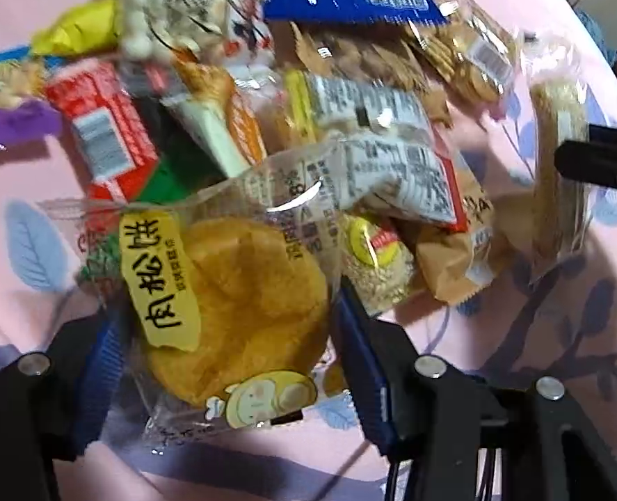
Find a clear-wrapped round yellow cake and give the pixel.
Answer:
(238, 309)

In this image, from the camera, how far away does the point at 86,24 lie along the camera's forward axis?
0.168m

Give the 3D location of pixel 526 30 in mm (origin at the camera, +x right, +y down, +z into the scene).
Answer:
(197, -173, 297)

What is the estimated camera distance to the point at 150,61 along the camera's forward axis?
164mm

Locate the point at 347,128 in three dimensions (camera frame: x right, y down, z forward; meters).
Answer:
(0.016, -0.046, 0.160)

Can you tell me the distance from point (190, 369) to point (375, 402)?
0.148 ft

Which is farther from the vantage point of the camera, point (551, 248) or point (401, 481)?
point (551, 248)

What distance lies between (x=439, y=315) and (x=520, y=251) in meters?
0.069

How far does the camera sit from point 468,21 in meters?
0.230

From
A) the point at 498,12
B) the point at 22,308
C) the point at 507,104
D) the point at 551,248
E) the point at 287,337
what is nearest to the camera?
the point at 287,337

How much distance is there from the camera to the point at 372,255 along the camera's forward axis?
171 mm

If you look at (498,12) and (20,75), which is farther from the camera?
(498,12)

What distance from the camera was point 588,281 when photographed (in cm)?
23.6

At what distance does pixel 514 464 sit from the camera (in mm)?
70

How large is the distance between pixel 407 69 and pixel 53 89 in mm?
178

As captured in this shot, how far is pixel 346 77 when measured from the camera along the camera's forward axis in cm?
19.5

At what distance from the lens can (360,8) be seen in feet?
0.623

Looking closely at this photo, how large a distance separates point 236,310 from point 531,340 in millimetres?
183
